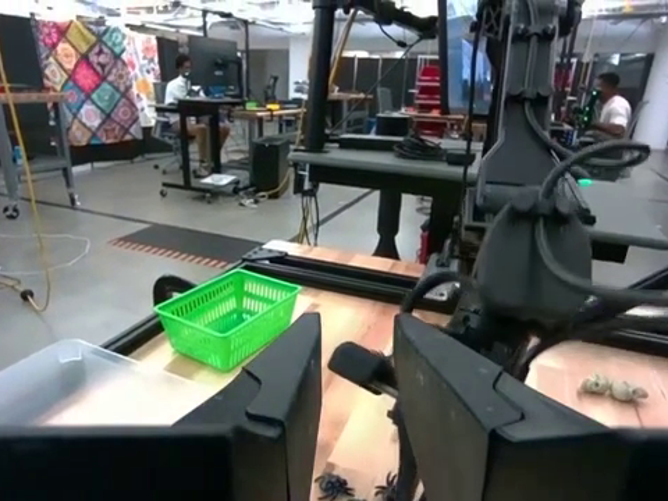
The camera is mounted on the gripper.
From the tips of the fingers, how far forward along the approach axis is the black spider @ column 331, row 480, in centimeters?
~18cm.
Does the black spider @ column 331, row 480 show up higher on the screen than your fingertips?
No.
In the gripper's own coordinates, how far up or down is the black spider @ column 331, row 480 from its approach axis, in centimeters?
24cm down.
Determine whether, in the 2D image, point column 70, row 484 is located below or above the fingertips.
Below.
